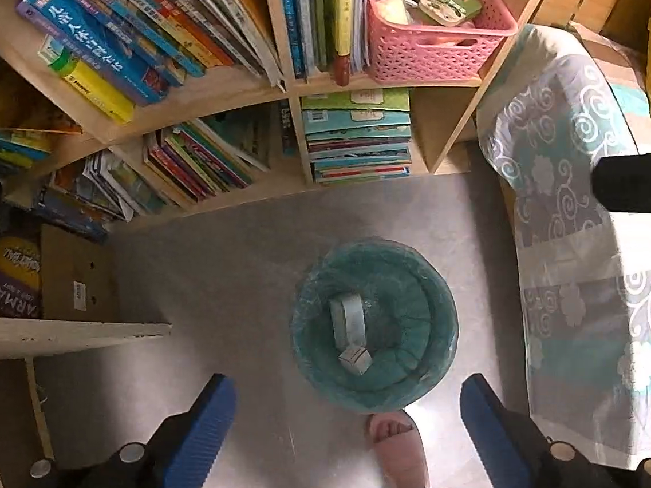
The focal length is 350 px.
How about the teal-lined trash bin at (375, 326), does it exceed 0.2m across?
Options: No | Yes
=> Yes
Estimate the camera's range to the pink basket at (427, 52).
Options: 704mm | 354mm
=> 354mm
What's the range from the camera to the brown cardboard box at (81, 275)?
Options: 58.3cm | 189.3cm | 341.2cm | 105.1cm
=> 58.3cm
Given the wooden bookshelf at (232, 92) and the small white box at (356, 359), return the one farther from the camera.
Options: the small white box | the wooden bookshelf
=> the small white box
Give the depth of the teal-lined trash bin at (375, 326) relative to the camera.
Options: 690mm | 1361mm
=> 690mm
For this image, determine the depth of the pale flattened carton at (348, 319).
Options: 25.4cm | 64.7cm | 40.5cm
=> 64.7cm
